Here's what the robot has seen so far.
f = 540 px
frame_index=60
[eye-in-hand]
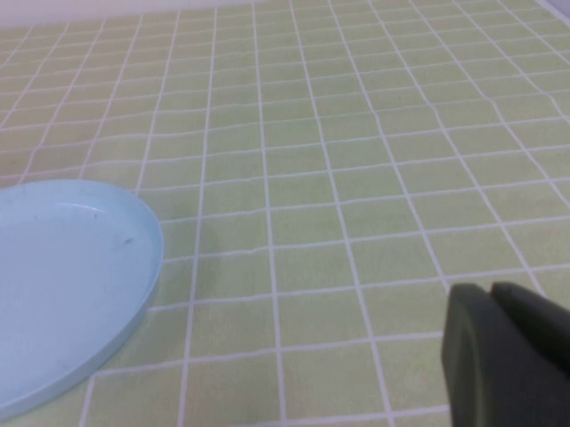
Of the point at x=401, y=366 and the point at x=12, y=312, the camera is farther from the point at x=12, y=312.
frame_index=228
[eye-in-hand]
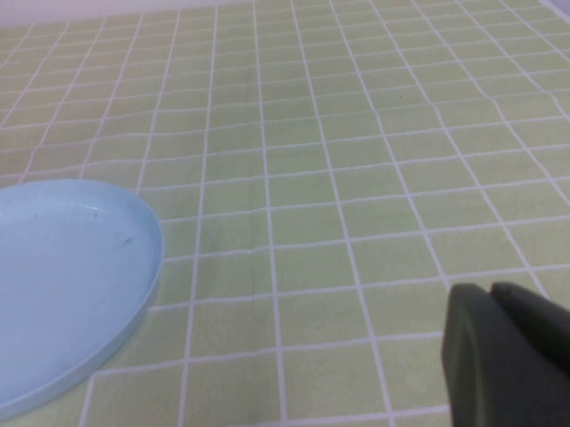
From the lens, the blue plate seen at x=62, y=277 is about 34.6 cm away.
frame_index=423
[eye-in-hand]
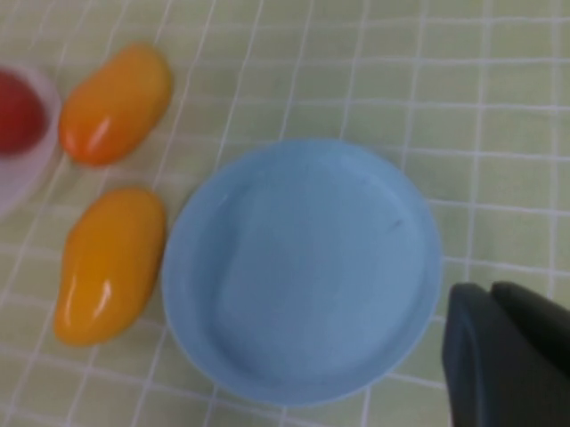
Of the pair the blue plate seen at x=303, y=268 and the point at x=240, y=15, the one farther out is the point at x=240, y=15.
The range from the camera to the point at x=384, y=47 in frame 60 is 58.4 cm.
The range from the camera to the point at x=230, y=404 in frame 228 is 27.1 cm.
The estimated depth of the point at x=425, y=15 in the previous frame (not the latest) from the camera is 64.0 cm.
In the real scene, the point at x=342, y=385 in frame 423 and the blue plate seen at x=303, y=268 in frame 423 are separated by 8.7 cm, point to point.
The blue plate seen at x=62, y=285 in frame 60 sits 34.3 cm from the camera.
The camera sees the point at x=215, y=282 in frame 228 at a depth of 33.6 cm.
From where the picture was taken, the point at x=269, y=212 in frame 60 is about 38.5 cm away.
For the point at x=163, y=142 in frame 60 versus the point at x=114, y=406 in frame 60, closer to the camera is the point at x=114, y=406 in frame 60.
